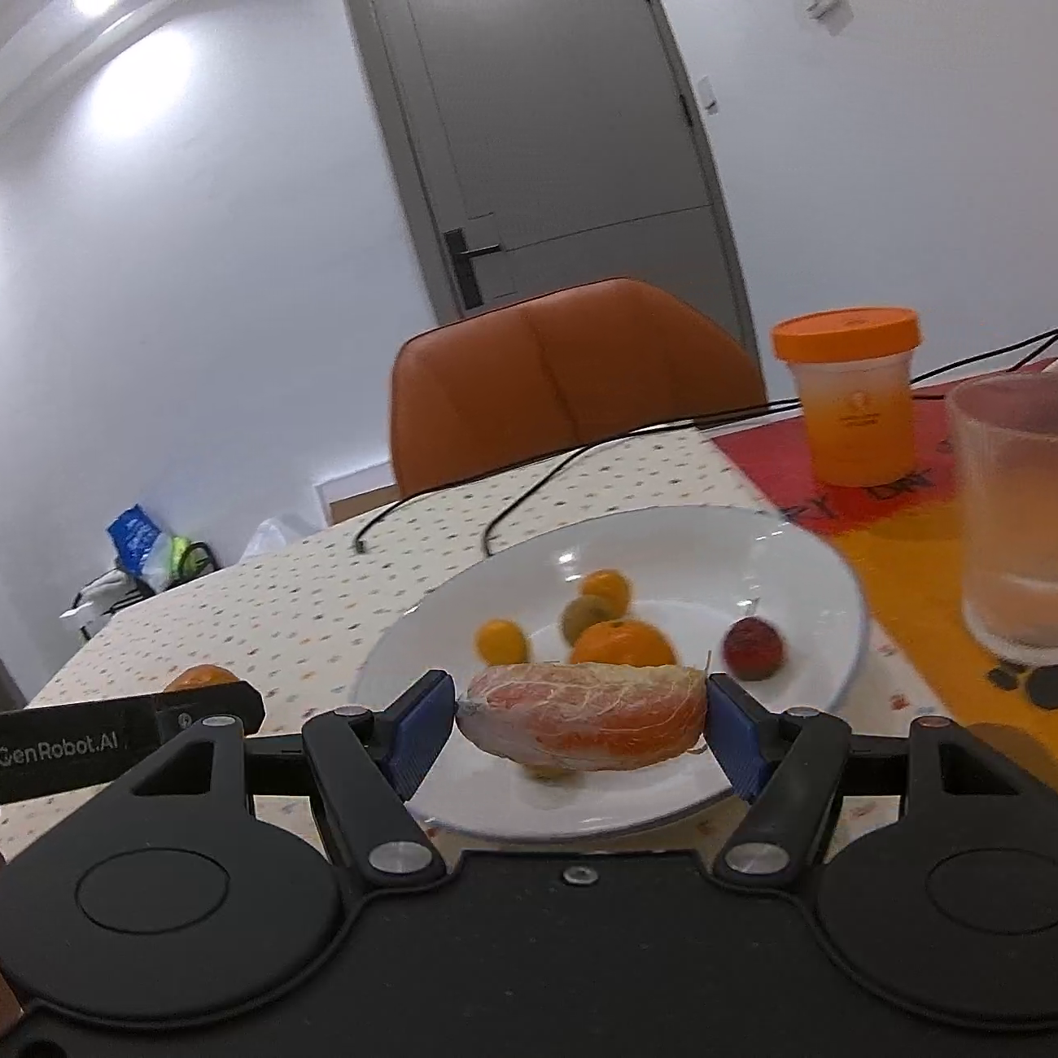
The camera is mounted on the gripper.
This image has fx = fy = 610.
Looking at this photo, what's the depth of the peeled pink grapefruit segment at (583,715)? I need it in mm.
120 millimeters
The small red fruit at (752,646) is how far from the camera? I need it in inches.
8.7 inches
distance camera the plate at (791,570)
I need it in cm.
24.8 centimeters
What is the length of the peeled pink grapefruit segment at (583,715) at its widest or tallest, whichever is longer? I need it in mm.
53 millimeters
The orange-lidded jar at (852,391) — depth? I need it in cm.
33.9 centimeters
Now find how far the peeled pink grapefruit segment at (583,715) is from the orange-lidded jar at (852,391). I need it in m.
0.301 meters
